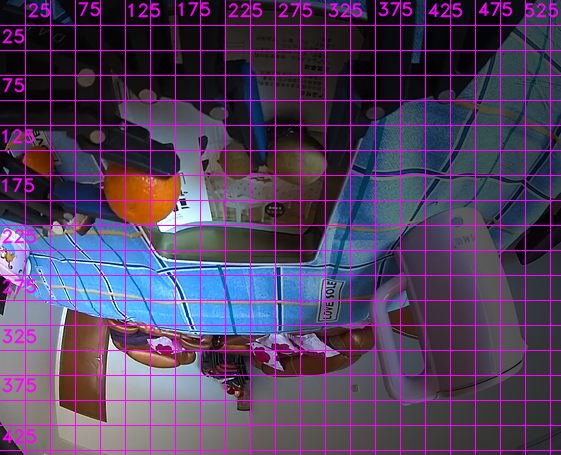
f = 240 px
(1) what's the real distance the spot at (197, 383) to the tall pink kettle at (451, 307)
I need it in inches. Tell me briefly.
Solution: My estimate is 172.0 in.
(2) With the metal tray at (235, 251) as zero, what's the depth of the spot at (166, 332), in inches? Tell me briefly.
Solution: Roughly 91.9 in.
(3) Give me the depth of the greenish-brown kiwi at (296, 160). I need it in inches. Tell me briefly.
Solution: The depth is 4.2 in.
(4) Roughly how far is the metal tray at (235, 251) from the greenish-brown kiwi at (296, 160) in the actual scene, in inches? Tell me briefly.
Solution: About 5.4 in apart.
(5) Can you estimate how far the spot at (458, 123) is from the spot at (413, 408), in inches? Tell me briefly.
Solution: Straight line: 97.9 in.
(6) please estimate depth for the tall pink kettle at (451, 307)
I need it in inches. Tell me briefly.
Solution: I'd say 7.9 in.
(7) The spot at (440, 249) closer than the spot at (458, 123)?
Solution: No
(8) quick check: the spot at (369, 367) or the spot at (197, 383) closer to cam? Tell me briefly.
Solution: I'd say the spot at (369, 367).
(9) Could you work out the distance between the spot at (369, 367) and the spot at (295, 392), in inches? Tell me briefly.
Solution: Around 50.7 in, point to point.
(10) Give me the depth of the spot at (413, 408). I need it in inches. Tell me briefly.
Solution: The depth is 58.7 in.
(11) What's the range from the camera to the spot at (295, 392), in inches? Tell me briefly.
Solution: Estimated at 108.8 in.
